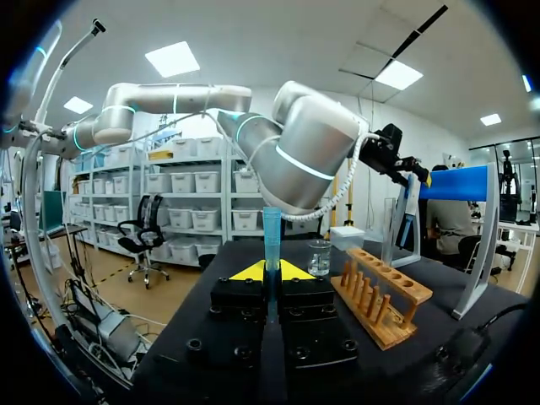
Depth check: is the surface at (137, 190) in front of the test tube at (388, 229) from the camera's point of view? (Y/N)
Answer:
N.
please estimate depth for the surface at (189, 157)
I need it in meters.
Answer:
1.896 m.
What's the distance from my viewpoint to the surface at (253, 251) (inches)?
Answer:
24.8 in.
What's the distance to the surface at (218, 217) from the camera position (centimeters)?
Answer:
202.9 cm.
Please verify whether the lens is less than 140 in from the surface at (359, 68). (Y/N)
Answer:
Y.
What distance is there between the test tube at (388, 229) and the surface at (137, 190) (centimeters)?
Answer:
285.2 cm.
